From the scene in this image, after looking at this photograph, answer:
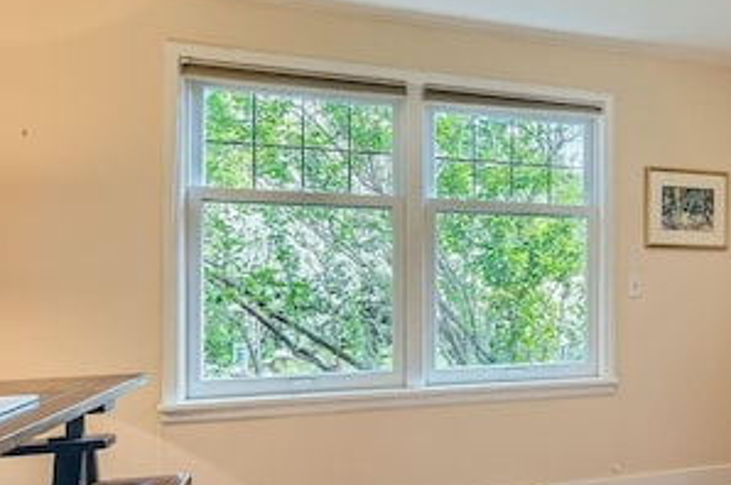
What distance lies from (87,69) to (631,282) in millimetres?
2522

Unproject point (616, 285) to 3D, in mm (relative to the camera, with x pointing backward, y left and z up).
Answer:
(-3098, -1271, -216)

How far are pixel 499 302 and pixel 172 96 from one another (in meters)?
1.64

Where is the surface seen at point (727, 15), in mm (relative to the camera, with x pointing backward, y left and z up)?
(-2738, -1633, 1035)

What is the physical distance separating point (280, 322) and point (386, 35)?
1365 mm

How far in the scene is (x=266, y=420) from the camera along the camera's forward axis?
2898mm

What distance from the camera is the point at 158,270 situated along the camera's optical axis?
292 cm

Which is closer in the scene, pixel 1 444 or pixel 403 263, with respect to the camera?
pixel 1 444

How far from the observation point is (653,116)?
3187 millimetres

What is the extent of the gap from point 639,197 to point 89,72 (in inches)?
96.2

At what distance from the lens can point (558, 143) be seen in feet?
10.6

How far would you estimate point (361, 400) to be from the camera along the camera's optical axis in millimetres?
2930

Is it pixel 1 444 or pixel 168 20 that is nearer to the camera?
pixel 1 444

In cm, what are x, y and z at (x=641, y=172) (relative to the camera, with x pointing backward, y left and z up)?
(-316, -142, 36)

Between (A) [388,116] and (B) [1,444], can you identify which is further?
(A) [388,116]

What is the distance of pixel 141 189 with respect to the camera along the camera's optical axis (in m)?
2.94

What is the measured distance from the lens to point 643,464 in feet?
9.95

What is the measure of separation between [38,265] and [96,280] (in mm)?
202

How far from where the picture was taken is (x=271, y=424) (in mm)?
2898

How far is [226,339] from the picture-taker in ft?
9.89

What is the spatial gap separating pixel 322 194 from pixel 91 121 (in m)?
0.89
